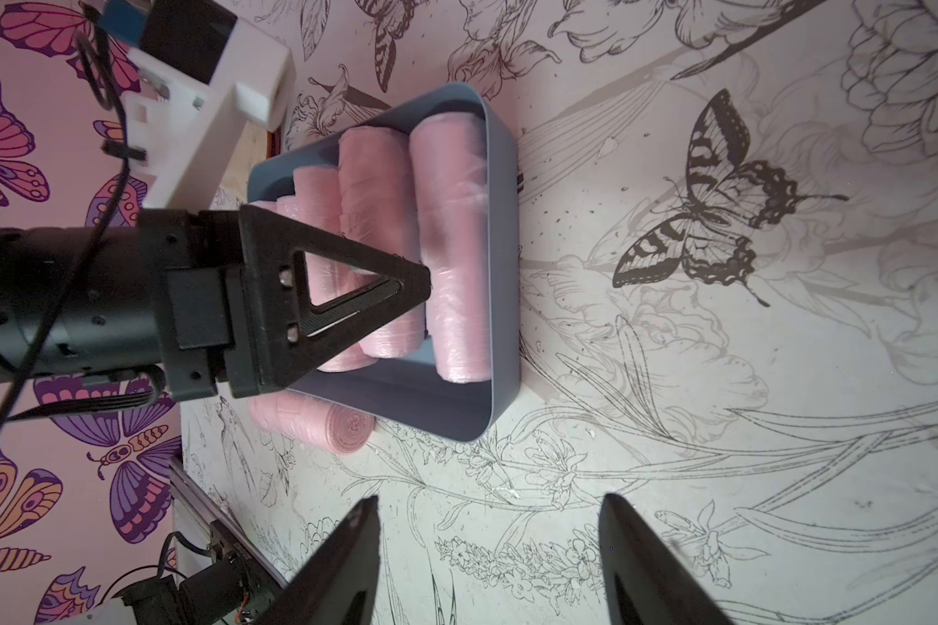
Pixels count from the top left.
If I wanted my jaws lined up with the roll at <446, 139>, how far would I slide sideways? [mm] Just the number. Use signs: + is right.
-25
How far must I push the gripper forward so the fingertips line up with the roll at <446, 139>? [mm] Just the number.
146
